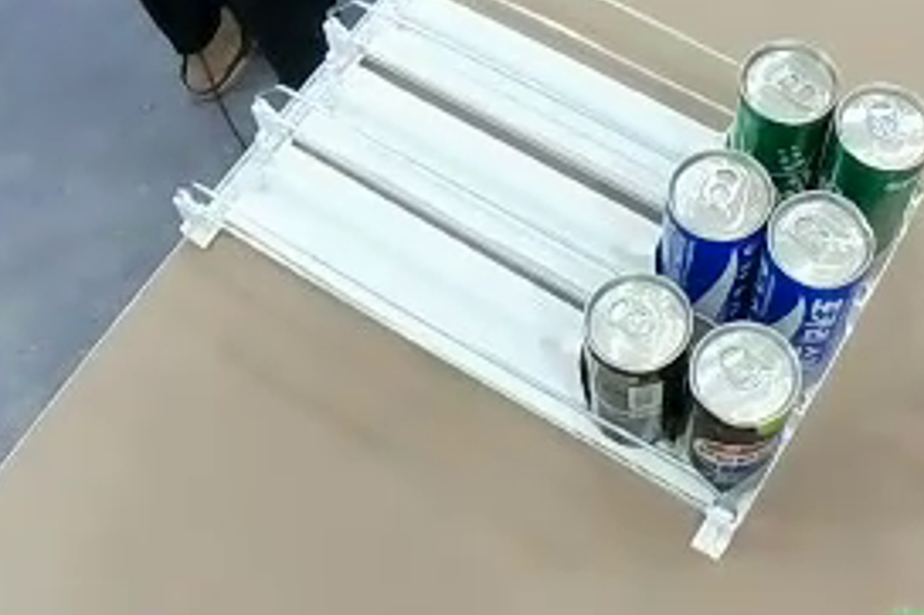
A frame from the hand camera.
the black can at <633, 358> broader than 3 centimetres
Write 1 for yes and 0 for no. 1
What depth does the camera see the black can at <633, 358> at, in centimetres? 56 centimetres
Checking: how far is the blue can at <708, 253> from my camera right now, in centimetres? 58 centimetres
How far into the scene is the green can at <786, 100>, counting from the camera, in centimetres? 60 centimetres
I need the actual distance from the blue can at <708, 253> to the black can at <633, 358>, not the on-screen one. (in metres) 0.06 metres
